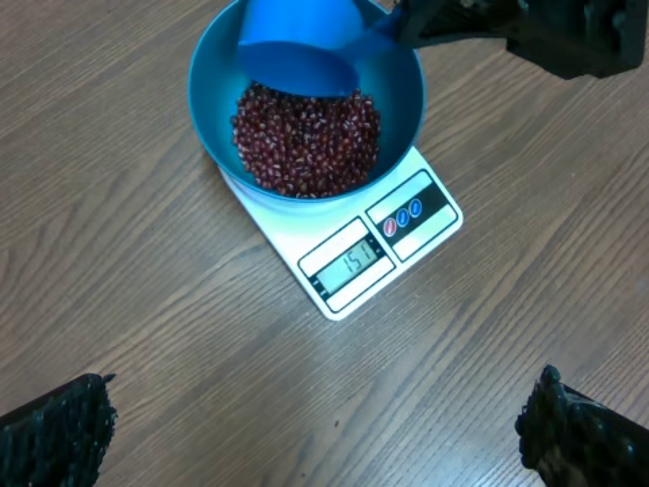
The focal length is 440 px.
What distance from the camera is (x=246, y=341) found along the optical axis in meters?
0.375

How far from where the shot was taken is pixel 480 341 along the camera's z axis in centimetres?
38.7

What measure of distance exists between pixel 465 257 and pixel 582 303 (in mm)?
115

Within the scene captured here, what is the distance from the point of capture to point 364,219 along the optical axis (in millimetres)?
378

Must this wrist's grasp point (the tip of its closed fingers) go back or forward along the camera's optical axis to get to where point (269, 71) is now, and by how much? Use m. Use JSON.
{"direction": "forward", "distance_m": 0.207}

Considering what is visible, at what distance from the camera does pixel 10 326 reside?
365 millimetres

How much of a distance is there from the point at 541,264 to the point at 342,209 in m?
0.193

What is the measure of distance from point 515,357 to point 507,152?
192 millimetres

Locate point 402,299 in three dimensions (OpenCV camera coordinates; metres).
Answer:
(0.069, 0.050, 0.389)

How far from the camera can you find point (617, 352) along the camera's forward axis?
1.288 feet

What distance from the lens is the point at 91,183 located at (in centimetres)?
39.0

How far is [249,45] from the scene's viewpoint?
27.4 centimetres

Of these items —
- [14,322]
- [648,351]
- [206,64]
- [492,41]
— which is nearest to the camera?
[206,64]

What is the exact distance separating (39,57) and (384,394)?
1.440 feet

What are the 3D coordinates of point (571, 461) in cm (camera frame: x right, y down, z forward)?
(4.7, 4.2, 8.3)

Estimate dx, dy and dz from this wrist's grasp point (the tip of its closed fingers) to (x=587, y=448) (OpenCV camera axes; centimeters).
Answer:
(4.7, 0.3, -1.8)

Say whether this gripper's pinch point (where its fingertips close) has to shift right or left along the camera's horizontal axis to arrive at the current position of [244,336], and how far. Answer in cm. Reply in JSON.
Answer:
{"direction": "left", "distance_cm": 6.8}

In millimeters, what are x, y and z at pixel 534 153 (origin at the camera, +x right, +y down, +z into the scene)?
(203, -87, 420)

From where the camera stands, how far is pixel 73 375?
0.362 metres

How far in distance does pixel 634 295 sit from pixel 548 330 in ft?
0.304

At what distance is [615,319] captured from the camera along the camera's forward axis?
0.398 m

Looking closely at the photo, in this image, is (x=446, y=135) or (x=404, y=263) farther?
(x=446, y=135)

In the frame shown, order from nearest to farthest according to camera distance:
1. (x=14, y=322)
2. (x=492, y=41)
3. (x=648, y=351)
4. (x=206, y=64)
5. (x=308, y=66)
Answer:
(x=308, y=66) → (x=206, y=64) → (x=14, y=322) → (x=648, y=351) → (x=492, y=41)

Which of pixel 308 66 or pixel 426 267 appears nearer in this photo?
pixel 308 66

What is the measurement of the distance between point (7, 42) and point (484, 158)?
461 mm

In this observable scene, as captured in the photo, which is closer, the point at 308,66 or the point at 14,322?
the point at 308,66

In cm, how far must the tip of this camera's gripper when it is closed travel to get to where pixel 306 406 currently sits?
29.3
